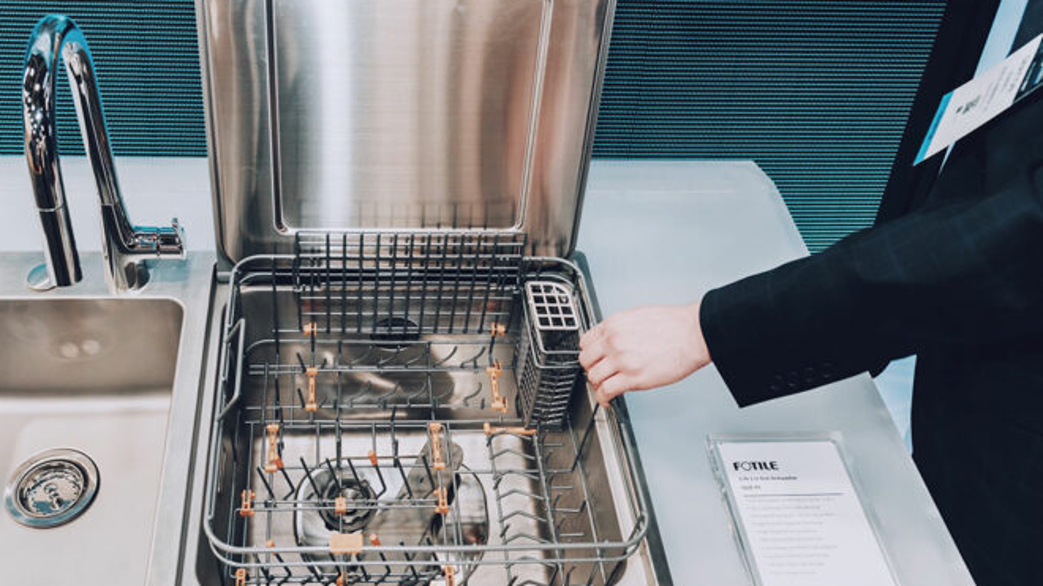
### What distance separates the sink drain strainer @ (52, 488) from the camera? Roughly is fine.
49 in.

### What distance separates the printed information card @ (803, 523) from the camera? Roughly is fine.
42 in.

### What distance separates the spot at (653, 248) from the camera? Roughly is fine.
54 in.

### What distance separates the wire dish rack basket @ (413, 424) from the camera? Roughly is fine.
49 in.

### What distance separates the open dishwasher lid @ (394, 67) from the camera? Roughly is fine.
44 in.

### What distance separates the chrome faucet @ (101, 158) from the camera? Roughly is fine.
44 in.

